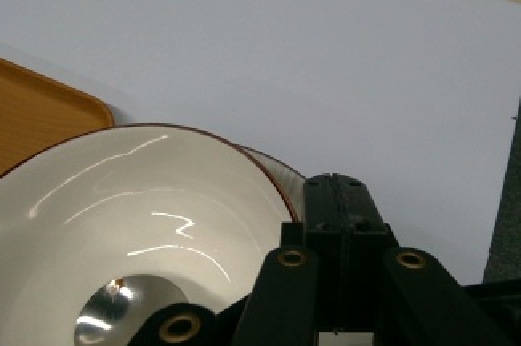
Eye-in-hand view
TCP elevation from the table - 7.8 centimeters
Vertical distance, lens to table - 17.9 centimeters
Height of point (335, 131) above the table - 0.0 centimeters
